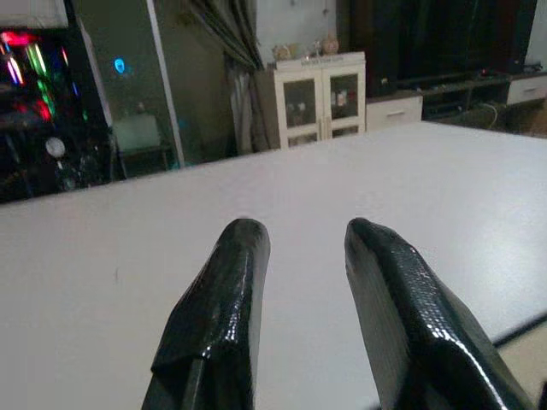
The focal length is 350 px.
### depth check: point (344, 157) beyond point (517, 287)?
Yep

### What distance separates point (344, 157) from point (73, 203)? I need it in cm.
Roughly 65.6 centimetres

### Depth comparison between point (36, 188) and point (73, 203): which is farther?
Point (36, 188)

### Is point (45, 128) in excess of 61 centimetres from the lens?
Yep

